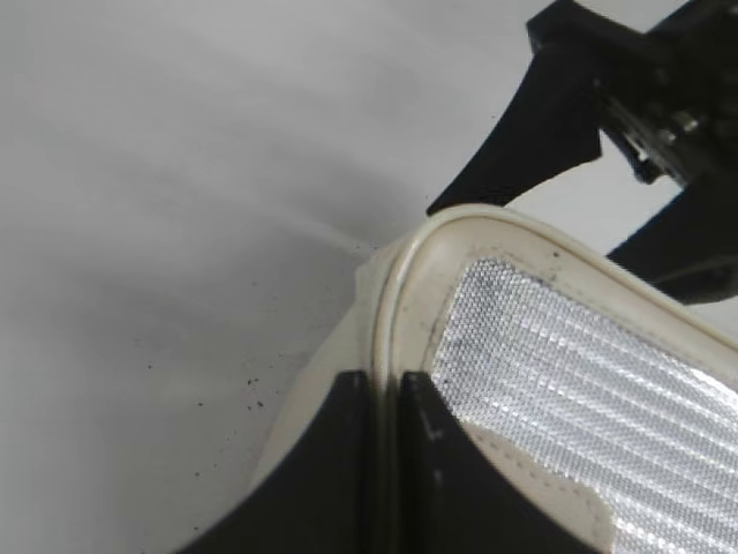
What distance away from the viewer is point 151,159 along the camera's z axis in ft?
0.911

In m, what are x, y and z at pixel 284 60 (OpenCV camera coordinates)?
(-0.047, -0.110, 0.318)

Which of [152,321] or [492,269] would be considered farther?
[152,321]

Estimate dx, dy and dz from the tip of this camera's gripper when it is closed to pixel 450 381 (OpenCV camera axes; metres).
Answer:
(0.016, -0.007, 0.009)

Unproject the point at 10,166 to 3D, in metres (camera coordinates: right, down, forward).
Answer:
(-0.163, -0.042, 0.260)

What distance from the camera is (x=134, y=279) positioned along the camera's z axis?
0.258m

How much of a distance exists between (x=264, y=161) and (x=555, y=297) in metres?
0.190

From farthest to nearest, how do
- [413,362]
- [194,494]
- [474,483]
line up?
[194,494], [413,362], [474,483]

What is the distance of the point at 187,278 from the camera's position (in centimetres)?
26.2

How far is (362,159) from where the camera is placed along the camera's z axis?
1.008 ft

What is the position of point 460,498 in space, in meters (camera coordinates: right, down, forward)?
(0.012, 0.031, 0.074)

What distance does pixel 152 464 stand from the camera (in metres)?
0.237

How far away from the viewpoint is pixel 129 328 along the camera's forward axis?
0.824 feet

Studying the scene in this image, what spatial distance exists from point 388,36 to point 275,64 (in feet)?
0.244

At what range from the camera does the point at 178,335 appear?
25.4cm

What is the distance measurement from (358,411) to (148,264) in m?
0.192

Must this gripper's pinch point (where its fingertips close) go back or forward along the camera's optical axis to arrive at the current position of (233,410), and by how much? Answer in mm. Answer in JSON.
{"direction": "forward", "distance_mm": 129}

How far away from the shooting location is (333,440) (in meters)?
0.089

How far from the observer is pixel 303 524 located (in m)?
0.067

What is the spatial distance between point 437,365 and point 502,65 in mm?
280

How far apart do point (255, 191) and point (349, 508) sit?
0.229 meters

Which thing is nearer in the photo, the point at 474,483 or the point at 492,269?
the point at 474,483

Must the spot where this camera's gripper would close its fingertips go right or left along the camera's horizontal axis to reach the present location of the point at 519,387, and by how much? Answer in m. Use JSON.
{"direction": "right", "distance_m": 0.033}

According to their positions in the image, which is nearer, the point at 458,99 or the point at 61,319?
the point at 61,319

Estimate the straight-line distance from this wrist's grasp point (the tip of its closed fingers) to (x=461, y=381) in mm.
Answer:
22

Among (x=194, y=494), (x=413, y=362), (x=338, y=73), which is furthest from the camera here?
(x=338, y=73)

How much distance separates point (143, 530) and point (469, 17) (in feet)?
1.097
